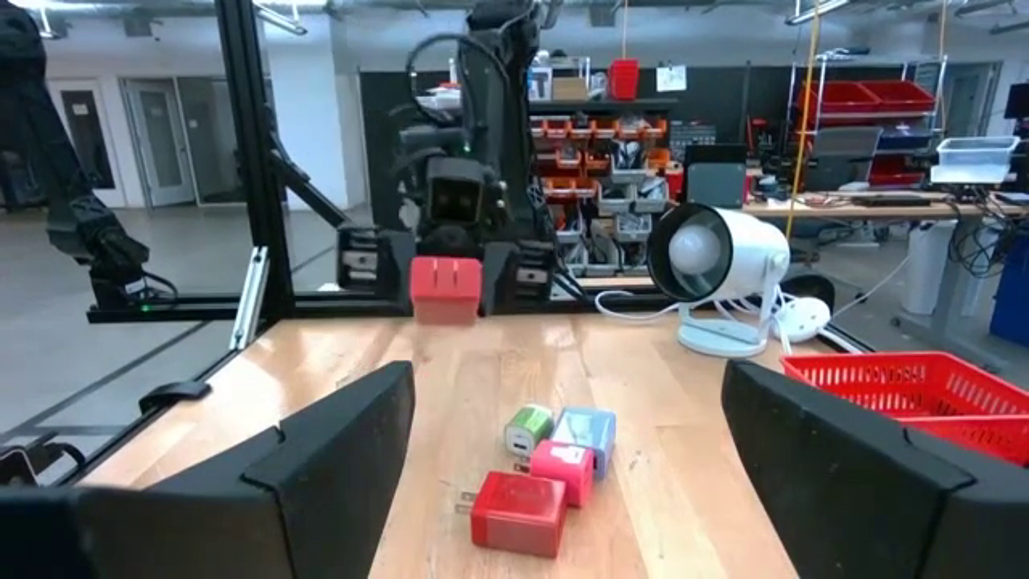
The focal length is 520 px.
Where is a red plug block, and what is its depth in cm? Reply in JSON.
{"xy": [520, 500], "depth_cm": 32.4}
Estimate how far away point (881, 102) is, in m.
3.58
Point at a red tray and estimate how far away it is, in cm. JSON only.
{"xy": [926, 388], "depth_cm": 45.0}
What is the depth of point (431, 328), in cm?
68.6
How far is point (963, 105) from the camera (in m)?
4.28
